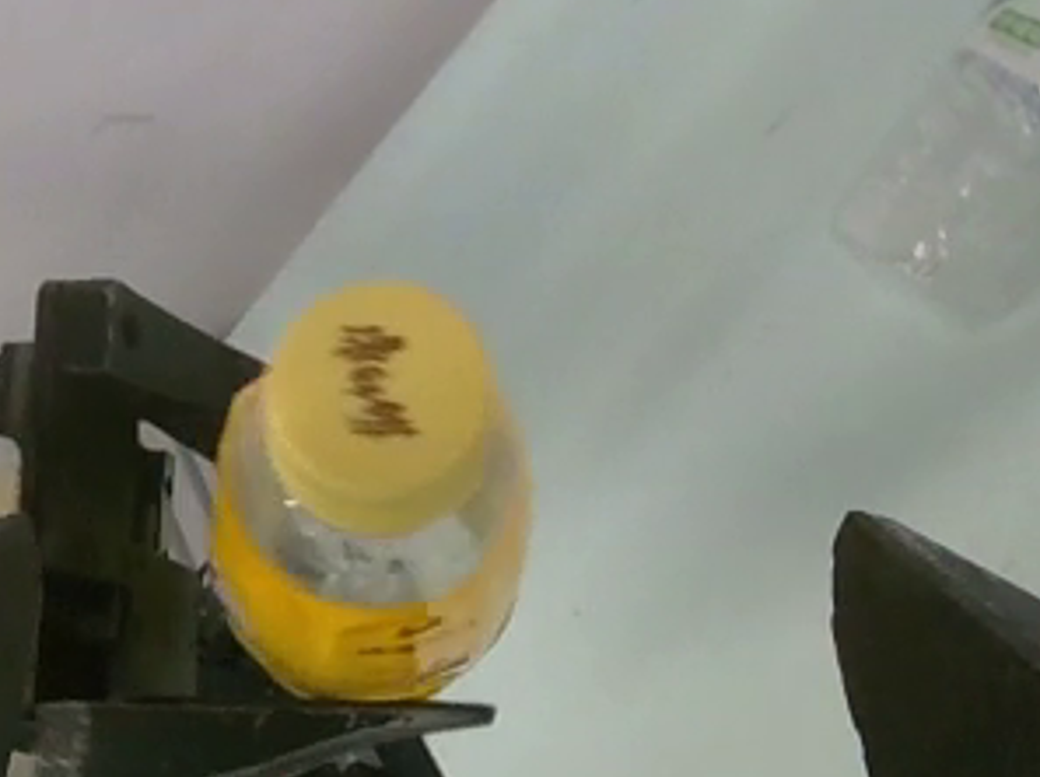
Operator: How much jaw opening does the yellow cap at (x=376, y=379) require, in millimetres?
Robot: 30
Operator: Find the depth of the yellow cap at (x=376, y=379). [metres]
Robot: 0.18
